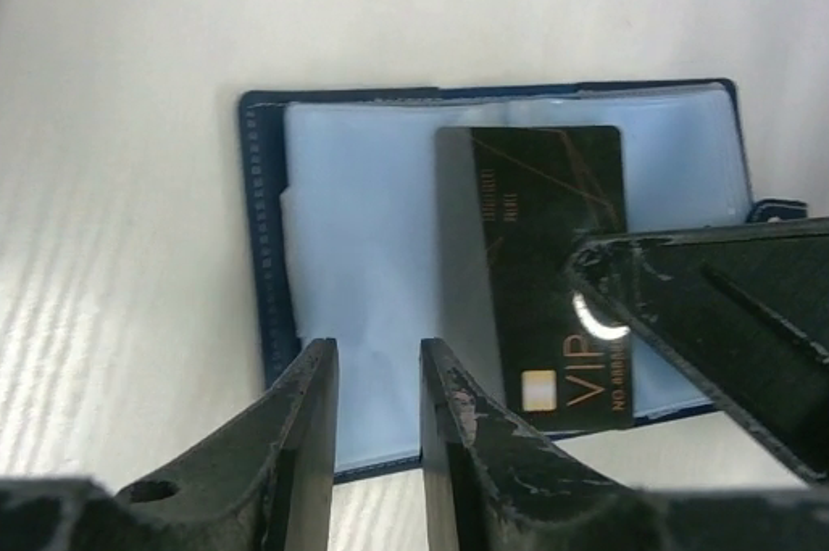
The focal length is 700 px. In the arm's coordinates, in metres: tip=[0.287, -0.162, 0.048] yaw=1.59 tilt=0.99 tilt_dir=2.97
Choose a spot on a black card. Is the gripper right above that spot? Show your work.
Black card: at (549, 169)
Going straight down, the gripper lands at: (339, 348)
Error right in the image ≈ 0.058 m
Error up in the image ≈ 0.049 m
Image right, in the arm's axes = (cos(yaw), sin(yaw)) = (cos(1.59), sin(1.59)) = (-0.019, 1.000)
Image up, in the arm's axes = (-sin(yaw), cos(yaw)) = (-1.000, -0.019)
Move = error right × image right + error up × image up = 0.058 × (-0.019, 1.000) + 0.049 × (-1.000, -0.019) = (-0.050, 0.057) m
Goal = tip + move = (0.287, -0.162) + (-0.050, 0.057) = (0.237, -0.105) m
Distance to move = √((-0.050)² + 0.057²) = 0.076 m
Lined up (within 0.02 m)? 0.076 ≥ 0.02, so no
